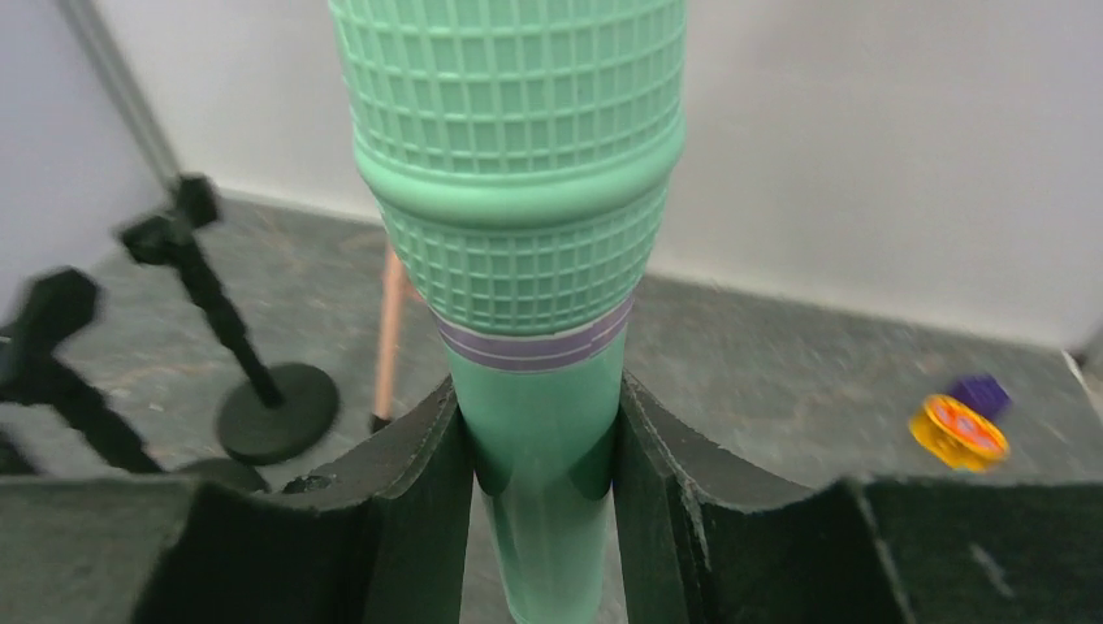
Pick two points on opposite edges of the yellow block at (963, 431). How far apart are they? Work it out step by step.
Real size ~ 5.0 cm
Opposite edges: (943, 462), (976, 413)
Size in the image = sqrt((976 - 943)**2 + (462 - 413)**2) = 59 px
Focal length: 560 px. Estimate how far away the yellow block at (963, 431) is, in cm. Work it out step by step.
Distance from the camera = focal length * real size / size in the image = 560 * 5.0 / 59 = 47.5 cm
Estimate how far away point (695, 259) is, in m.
0.67
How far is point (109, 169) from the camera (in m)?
0.75
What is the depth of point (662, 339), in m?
0.59
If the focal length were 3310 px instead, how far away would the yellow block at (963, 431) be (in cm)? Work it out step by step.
Distance from the camera = focal length * real size / size in the image = 3310 * 5.0 / 59 = 280.5 cm
